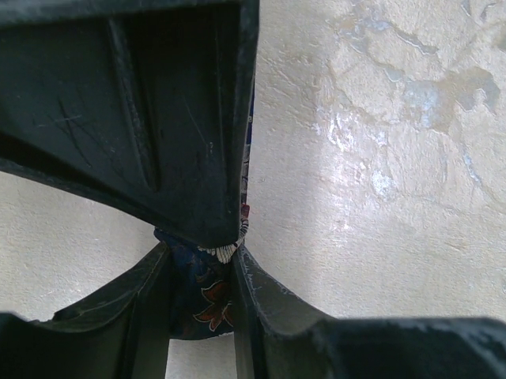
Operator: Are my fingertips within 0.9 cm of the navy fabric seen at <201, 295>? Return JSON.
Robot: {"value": false}
